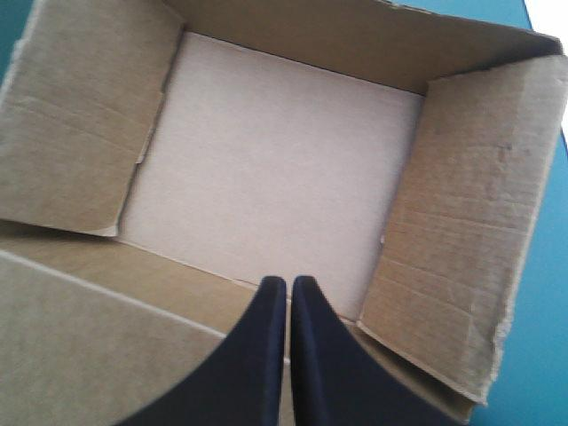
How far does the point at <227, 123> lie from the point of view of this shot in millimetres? Around 352 mm.
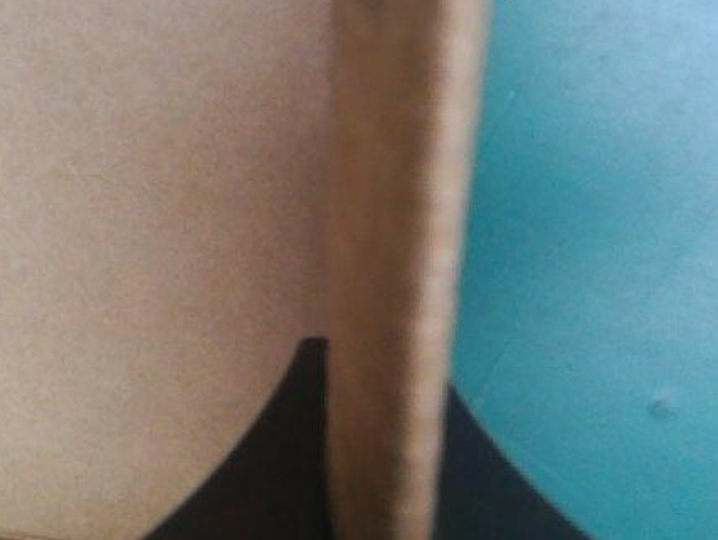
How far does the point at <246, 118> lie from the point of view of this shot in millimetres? Around 149 mm.
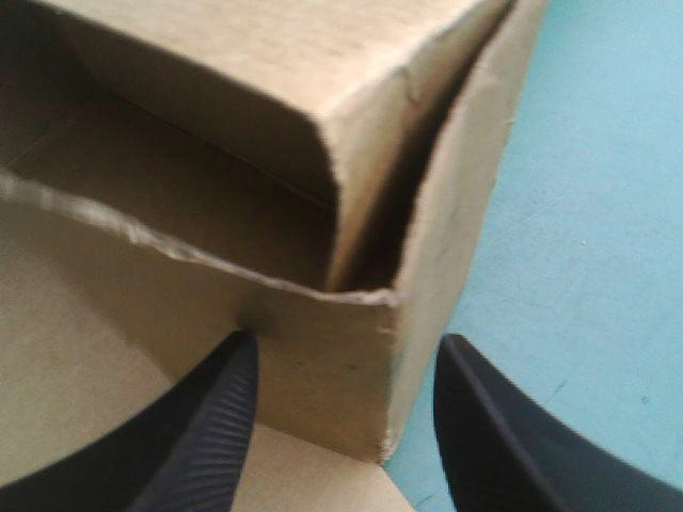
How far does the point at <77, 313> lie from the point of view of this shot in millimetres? Around 273 mm.
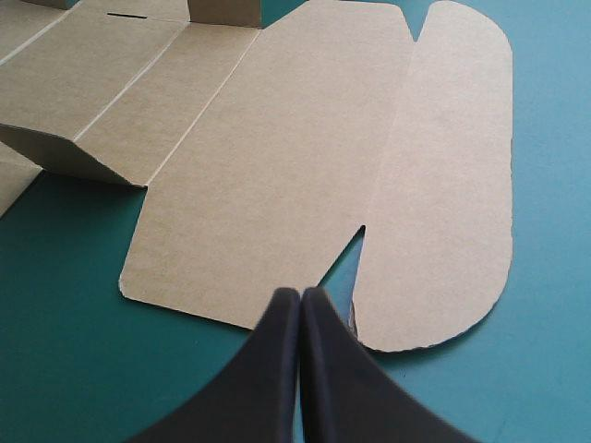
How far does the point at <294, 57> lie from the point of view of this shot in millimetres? Around 493 mm.
